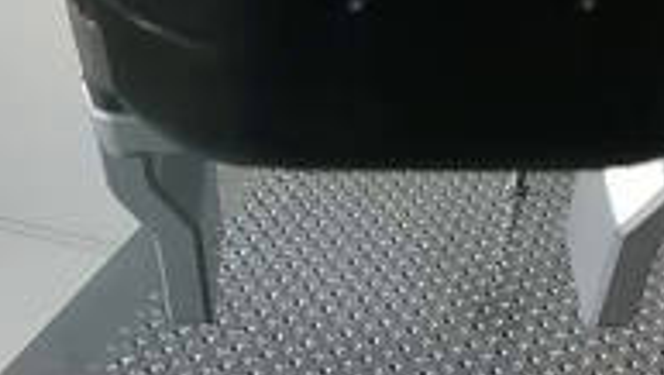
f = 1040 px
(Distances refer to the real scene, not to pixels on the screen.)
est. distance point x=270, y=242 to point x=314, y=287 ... 6 cm
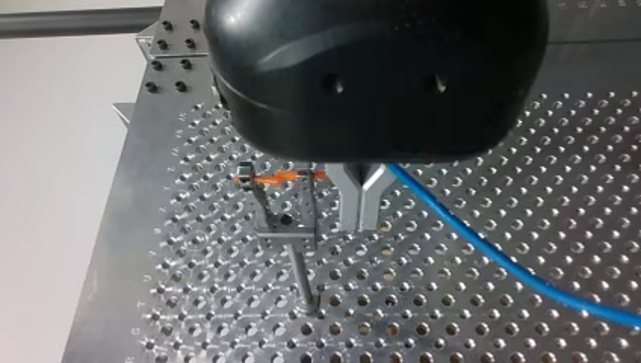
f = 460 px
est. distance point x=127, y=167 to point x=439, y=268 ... 28 cm
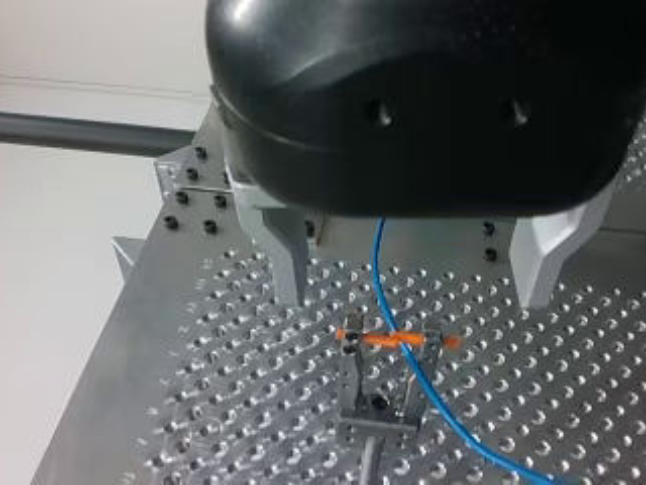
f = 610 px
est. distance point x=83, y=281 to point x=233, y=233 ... 102 cm
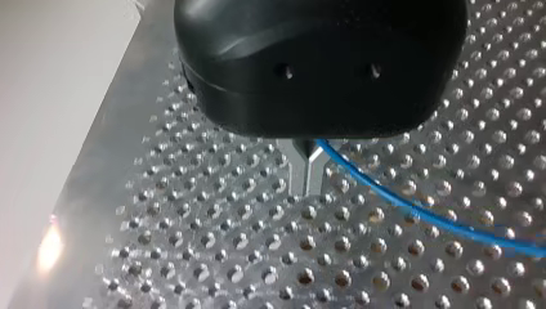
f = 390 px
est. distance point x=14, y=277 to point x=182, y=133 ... 15 cm
